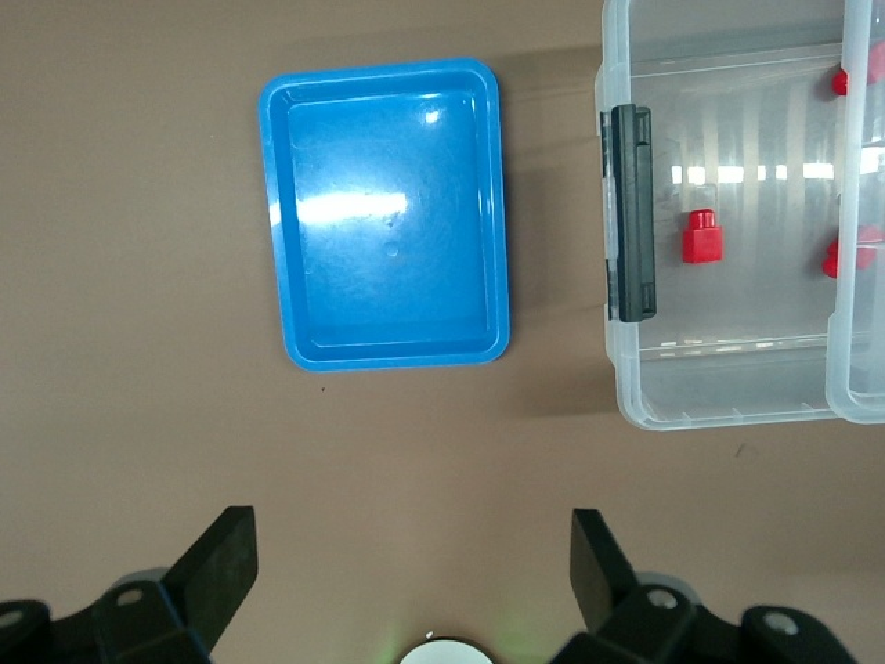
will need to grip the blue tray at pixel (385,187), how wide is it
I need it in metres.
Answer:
Best guess: 0.263 metres.
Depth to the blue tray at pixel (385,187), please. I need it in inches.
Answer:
Close to 24.4 inches.
